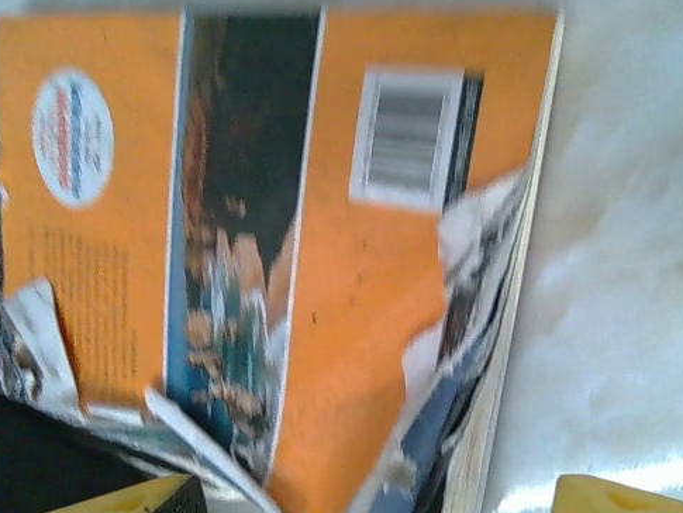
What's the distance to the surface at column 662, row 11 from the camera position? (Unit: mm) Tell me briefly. That's 123 millimetres.
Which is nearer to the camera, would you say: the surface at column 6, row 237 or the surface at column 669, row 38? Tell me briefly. That's the surface at column 669, row 38.
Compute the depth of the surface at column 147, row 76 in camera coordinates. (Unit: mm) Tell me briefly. 195 millimetres, roughly.
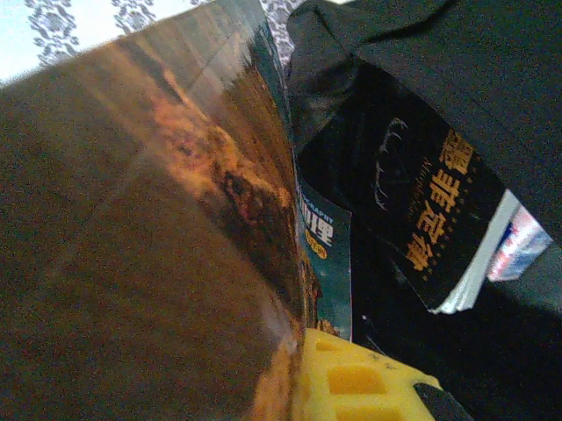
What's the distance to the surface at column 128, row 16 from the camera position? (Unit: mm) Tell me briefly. That's 609 millimetres.
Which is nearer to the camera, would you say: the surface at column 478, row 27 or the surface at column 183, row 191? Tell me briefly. That's the surface at column 183, row 191.
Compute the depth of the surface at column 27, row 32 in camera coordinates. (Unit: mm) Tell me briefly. 579 millimetres, roughly.
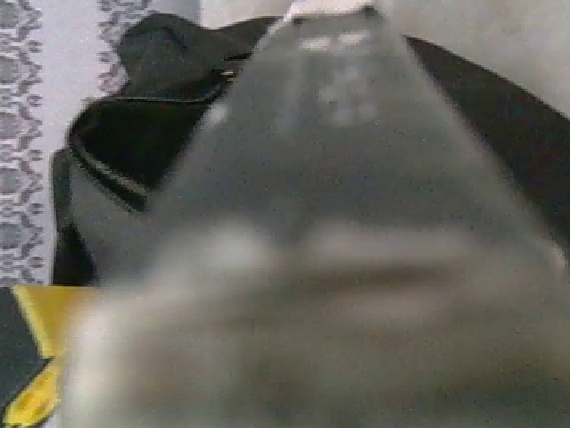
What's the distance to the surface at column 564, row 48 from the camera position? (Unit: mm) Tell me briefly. That's 304 millimetres.
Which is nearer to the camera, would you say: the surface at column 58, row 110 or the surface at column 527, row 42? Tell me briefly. That's the surface at column 527, row 42.
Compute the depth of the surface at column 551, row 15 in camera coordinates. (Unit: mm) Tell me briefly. 311 millimetres, roughly.
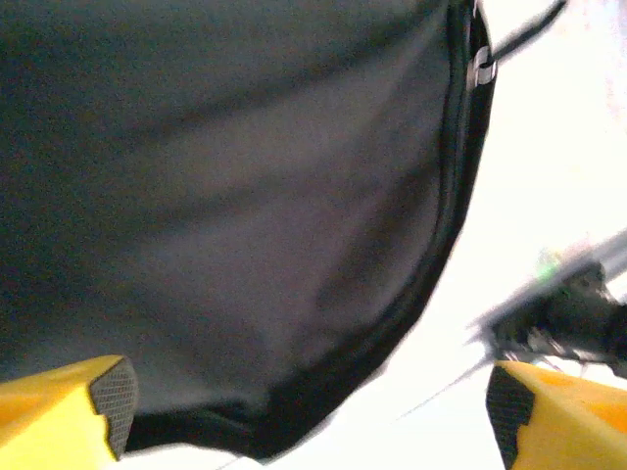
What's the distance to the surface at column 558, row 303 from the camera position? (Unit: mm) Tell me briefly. That's 410 millimetres.
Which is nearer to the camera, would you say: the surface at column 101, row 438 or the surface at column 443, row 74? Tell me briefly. That's the surface at column 101, row 438.
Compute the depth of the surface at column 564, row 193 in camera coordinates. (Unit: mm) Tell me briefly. 431 millimetres, roughly.
